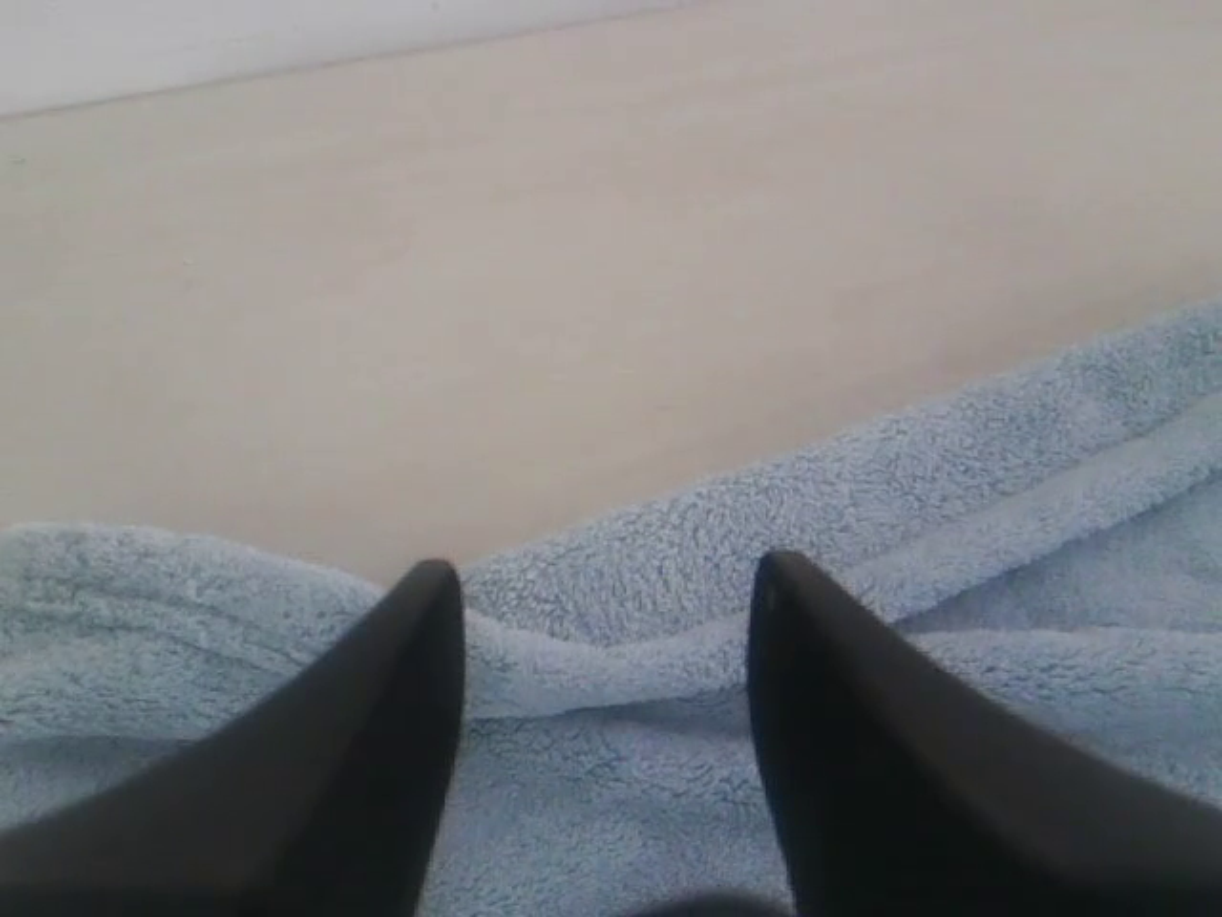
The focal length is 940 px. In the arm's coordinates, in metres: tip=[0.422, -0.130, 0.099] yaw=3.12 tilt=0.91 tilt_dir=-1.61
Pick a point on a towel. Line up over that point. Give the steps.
Towel: pixel (631, 660)
Where the gripper would land: (602, 807)
Error right in the image ≈ 0.006 m
Error up in the image ≈ 0.030 m
Image right, in the arm's axes = (cos(yaw), sin(yaw)) = (cos(3.12), sin(3.12)) = (-1.000, 0.022)
Image up, in the arm's axes = (-sin(yaw), cos(yaw)) = (-0.022, -1.000)
Move = error right × image right + error up × image up = 0.006 × (-1.000, 0.022) + 0.030 × (-0.022, -1.000) = (-0.007, -0.030) m
New position = tip + move = (0.422, -0.130) + (-0.007, -0.030) = (0.415, -0.160) m
Length of the move = √((-0.007)² + (-0.030)²) = 0.031 m
Lined up already (within 0.02 m)? 0.031 ≥ 0.02, so no
